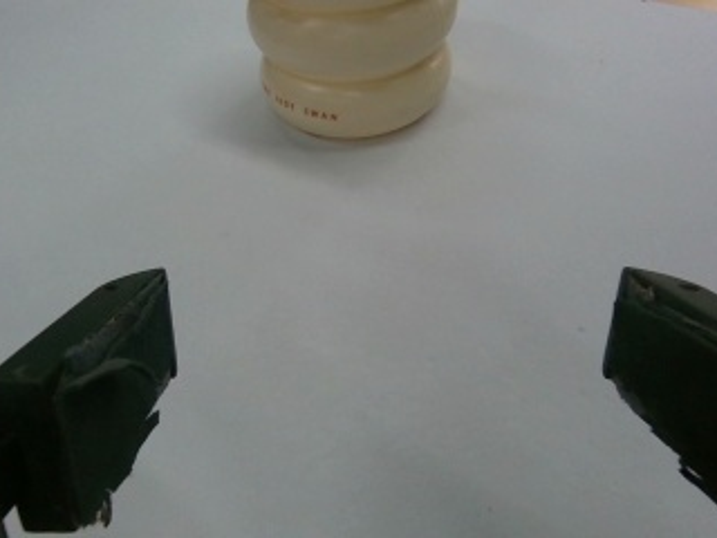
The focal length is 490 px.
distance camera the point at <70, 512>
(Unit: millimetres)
61
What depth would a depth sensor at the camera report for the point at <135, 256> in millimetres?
213
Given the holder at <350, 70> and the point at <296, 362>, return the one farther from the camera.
holder at <350, 70>
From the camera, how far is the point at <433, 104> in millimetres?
253
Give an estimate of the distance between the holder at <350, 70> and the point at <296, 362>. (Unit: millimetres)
130
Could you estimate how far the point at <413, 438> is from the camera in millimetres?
158
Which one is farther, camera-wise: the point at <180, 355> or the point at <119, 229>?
point at <119, 229>
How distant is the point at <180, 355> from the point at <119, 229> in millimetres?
81
